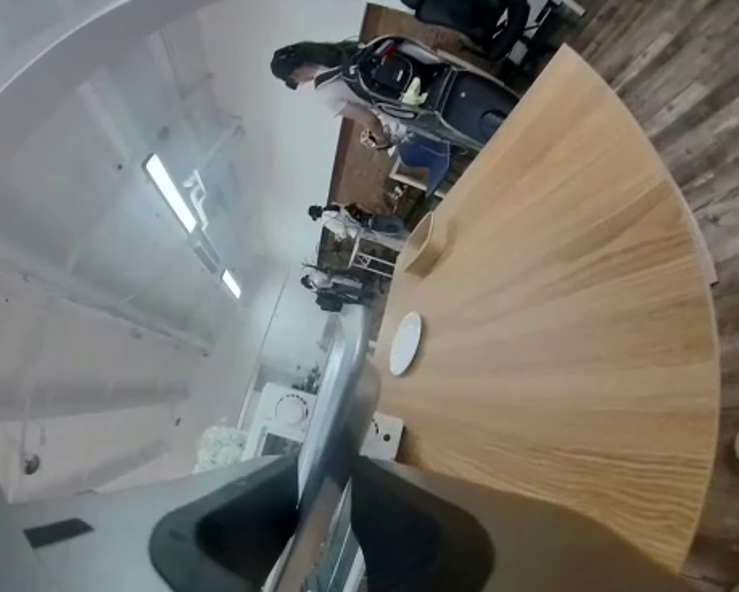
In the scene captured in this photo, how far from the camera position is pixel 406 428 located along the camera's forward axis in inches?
16.13

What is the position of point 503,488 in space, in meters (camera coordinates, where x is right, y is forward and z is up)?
(0.137, 0.178, -0.175)

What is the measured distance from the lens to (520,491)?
16.1 centimetres

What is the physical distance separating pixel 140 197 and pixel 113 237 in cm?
58.5

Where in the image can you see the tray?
(345, 388)

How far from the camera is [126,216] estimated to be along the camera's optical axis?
1930mm

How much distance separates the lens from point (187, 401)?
442.6cm

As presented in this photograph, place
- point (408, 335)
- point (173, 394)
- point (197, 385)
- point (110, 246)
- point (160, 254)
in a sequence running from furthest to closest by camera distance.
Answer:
point (197, 385), point (173, 394), point (160, 254), point (110, 246), point (408, 335)

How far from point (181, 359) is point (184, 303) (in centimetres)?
135.9

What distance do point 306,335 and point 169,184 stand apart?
436.5cm

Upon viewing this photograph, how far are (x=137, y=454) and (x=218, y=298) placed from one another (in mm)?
3854

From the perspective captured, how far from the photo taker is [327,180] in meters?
3.531

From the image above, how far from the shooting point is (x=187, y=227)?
2460 millimetres

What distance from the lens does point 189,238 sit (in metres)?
2.621

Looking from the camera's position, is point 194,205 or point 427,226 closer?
point 427,226

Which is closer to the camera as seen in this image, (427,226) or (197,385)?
(427,226)

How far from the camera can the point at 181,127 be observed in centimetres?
209.5

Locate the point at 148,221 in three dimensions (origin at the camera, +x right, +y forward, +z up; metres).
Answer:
(-2.734, 2.319, 1.088)
